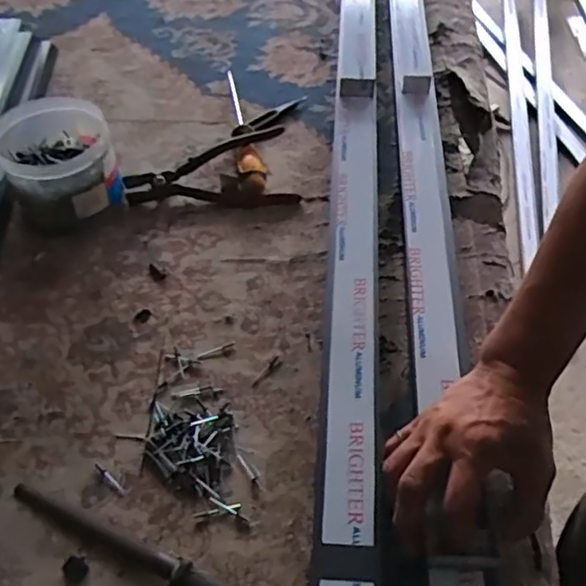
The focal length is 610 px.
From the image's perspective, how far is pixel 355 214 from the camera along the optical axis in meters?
0.658

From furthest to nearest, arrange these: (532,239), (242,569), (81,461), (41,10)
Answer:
(532,239)
(41,10)
(81,461)
(242,569)

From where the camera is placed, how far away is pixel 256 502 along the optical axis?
0.474 metres

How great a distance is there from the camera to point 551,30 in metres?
2.391

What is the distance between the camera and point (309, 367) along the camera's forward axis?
1.825ft

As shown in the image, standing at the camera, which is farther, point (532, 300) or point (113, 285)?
point (113, 285)

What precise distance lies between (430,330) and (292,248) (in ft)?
0.590

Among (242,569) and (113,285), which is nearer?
(242,569)

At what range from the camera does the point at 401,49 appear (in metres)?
0.868

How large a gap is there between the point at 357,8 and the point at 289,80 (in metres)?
0.197

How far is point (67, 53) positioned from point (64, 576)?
74.3 centimetres

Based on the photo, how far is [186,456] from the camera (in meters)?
0.497

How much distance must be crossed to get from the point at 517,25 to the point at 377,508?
238.1 centimetres

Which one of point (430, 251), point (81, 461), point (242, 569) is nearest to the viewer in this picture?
point (242, 569)

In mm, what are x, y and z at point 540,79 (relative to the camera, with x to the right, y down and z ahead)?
(873, -751, 2195)

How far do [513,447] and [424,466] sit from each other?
65mm

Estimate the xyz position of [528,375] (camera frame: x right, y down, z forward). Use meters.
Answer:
(0.174, 0.061, 0.444)

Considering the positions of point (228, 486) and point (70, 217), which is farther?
point (70, 217)

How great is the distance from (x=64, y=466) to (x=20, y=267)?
244 mm

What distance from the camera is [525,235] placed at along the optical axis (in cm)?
174.4

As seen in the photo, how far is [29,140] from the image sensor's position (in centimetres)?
68.5

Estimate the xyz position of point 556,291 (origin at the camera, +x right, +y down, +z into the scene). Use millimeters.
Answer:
(191, -1, 440)

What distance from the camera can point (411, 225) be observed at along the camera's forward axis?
2.091ft
